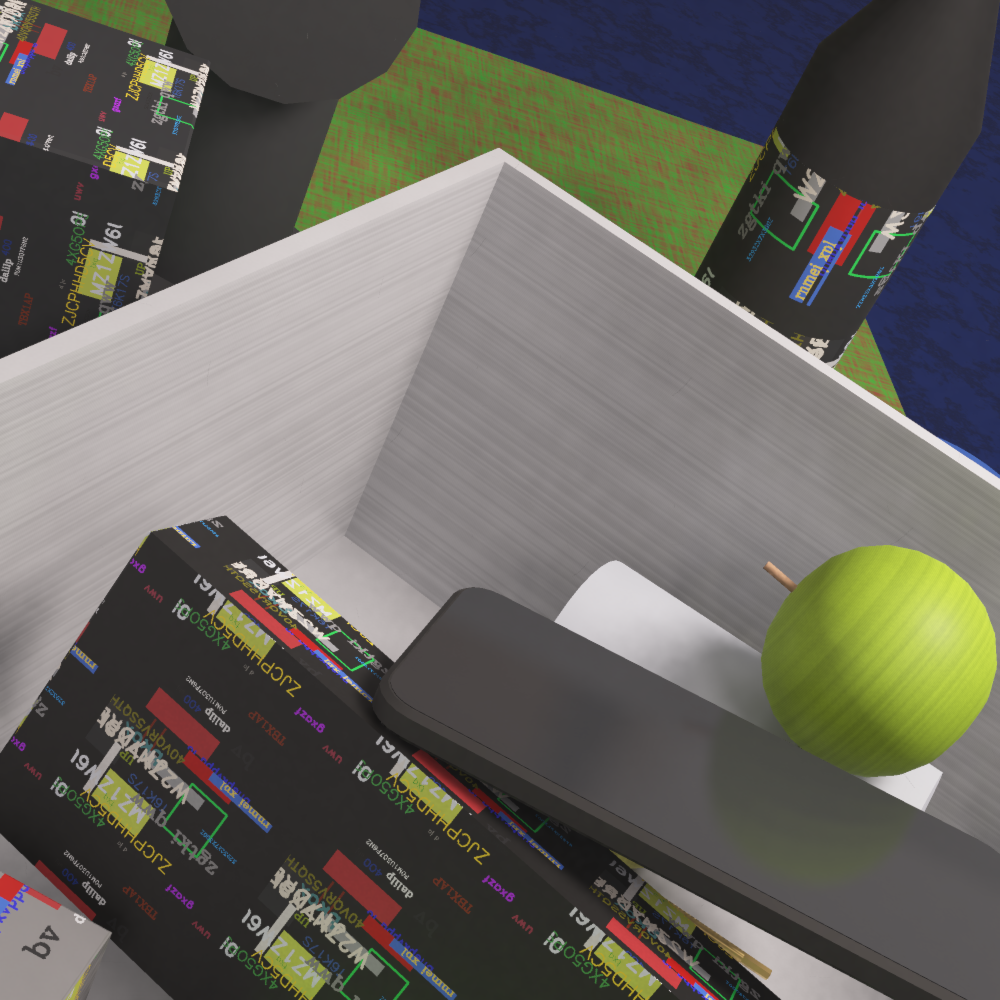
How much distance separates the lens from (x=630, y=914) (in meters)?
0.360

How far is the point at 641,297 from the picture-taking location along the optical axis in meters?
0.509

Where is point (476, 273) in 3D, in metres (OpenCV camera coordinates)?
(-0.008, -0.075, 0.537)

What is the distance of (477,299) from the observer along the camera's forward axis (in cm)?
54.1

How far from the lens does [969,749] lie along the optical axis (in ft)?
1.683

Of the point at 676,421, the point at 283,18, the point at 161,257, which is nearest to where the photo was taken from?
the point at 676,421

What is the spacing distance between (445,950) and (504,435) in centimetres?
23.4

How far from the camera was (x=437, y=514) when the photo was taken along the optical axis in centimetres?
58.5

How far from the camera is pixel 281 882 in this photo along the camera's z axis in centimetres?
36.9

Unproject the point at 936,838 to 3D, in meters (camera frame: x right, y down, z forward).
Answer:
(0.108, 0.084, 0.399)

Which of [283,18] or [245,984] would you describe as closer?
[245,984]

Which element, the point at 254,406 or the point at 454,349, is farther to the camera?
the point at 454,349

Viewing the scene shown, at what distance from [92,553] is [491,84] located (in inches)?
24.42

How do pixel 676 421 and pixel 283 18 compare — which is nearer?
pixel 676 421

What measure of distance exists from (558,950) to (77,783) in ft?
0.401

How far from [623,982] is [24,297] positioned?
0.214 metres

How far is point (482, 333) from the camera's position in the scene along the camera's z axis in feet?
1.788

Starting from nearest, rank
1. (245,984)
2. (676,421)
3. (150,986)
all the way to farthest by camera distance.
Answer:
1. (245,984)
2. (150,986)
3. (676,421)

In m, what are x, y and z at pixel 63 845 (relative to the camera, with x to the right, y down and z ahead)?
(-0.105, 0.083, 0.387)

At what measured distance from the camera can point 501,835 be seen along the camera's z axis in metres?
0.353

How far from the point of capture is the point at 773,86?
3551 mm

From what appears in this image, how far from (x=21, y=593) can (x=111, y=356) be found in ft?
0.245

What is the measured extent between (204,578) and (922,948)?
0.179 meters
